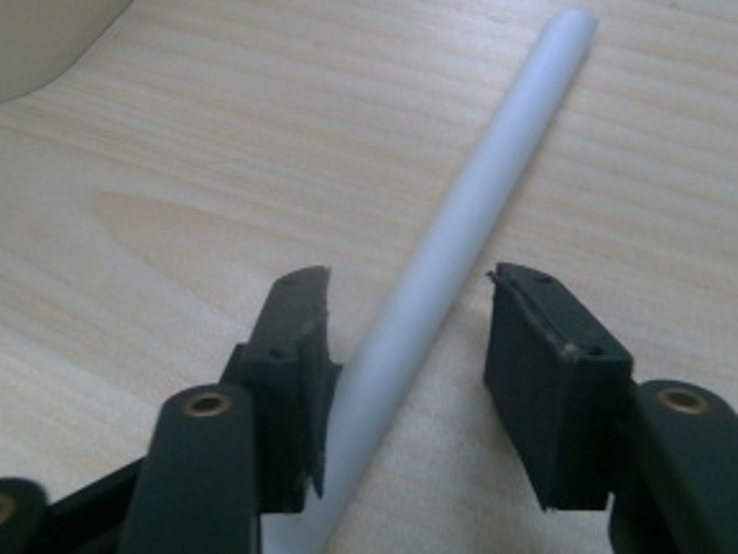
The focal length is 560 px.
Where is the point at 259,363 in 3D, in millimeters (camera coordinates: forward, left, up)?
(70, 14, -11)

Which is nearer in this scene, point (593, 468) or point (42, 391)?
point (593, 468)

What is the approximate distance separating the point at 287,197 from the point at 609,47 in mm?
98

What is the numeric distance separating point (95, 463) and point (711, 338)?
126 millimetres

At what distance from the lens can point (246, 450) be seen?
0.194ft

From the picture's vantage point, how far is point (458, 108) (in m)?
0.142

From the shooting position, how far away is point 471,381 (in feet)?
0.367

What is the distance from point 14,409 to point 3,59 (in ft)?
0.281

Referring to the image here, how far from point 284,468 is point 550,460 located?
0.115 feet

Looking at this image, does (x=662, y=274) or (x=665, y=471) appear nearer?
(x=665, y=471)

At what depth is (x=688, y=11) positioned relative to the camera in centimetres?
15.8

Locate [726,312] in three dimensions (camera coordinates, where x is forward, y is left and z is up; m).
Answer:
(0.119, -0.076, -0.008)

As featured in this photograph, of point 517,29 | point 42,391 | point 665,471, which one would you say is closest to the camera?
point 665,471

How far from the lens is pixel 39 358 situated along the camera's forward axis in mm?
114

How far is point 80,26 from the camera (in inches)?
5.69

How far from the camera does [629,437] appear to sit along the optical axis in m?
0.068

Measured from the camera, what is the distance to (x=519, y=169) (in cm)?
13.0

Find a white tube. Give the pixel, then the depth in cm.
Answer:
(458, 248), 11.8 cm
